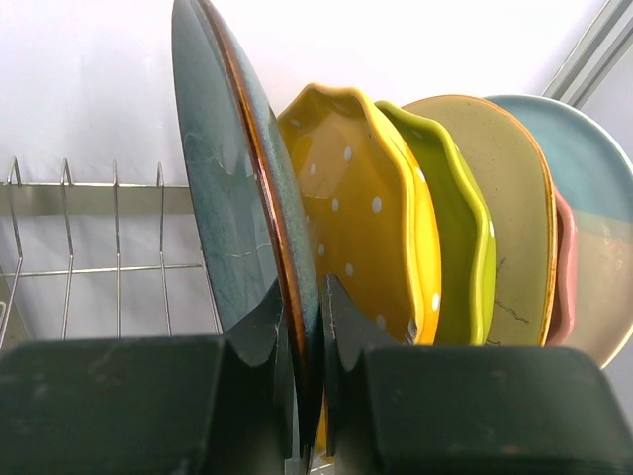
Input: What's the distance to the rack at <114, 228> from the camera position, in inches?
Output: It's about 12.7 in away.
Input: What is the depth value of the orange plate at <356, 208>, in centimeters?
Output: About 17.9 cm from the camera.
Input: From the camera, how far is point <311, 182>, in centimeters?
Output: 21.3 cm or so.
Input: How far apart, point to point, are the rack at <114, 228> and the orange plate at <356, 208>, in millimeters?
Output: Close to 236 mm.
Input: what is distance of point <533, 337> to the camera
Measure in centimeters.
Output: Its depth is about 17.4 cm.
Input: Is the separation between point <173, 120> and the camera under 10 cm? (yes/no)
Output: No
